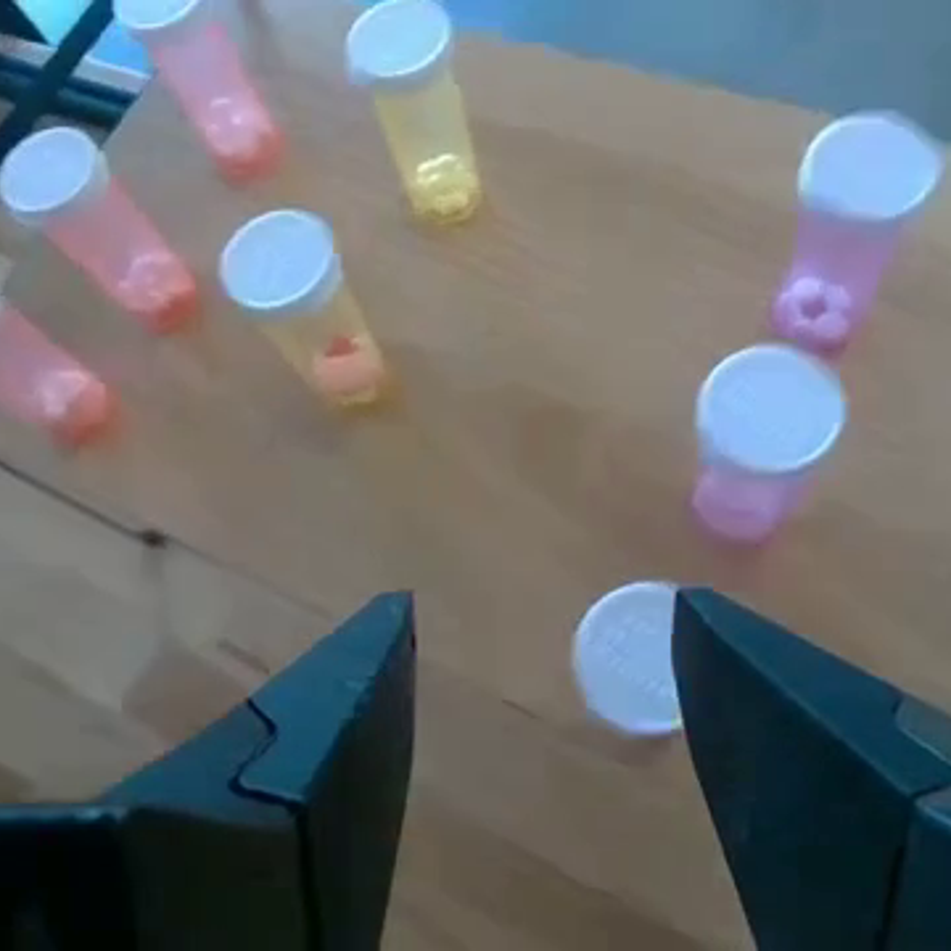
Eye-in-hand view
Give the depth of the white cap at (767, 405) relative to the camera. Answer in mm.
The depth is 163 mm.
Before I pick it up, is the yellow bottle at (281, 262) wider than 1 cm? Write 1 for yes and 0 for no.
1
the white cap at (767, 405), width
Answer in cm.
It's about 2.6 cm across.
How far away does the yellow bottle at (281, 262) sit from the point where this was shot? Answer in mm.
195 mm, roughly.
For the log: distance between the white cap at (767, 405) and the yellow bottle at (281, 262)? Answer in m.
Roughly 0.111 m.
